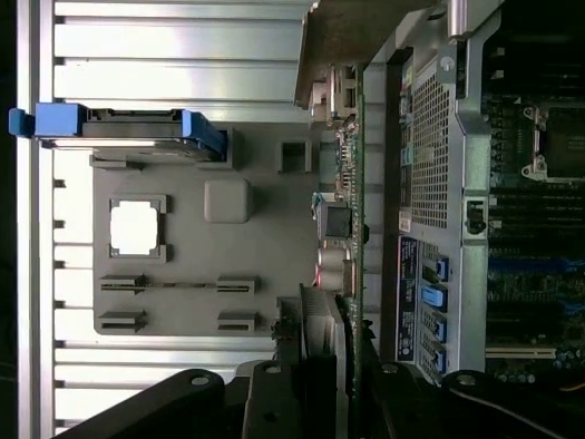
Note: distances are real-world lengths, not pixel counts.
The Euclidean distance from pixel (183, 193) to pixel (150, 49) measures 5.7 in.
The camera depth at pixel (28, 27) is 16.7 in.
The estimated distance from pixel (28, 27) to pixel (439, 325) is 18.1 in.
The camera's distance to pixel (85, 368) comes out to 17.4 in.
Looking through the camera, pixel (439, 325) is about 11.3 in away.
